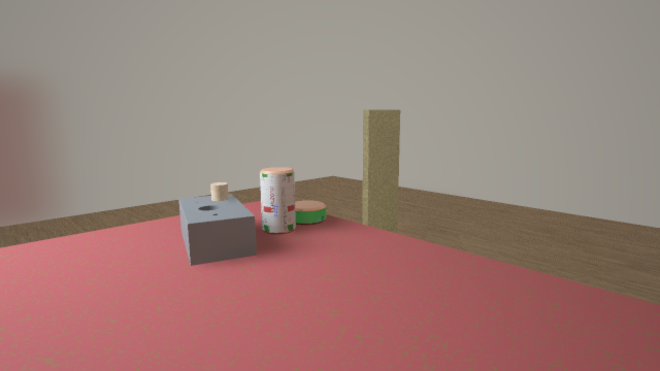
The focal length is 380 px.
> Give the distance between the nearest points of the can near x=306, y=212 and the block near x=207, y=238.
about 10.9 centimetres
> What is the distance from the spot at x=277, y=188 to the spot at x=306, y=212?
about 10.2 centimetres
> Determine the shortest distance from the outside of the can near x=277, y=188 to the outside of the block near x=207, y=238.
about 4.2 centimetres
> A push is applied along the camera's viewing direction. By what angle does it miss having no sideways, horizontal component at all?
about 80 deg
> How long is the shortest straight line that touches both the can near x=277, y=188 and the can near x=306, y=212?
about 1.2 centimetres
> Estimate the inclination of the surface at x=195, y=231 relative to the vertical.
about 0 deg
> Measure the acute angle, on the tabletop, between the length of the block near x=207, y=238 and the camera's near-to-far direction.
about 25 deg
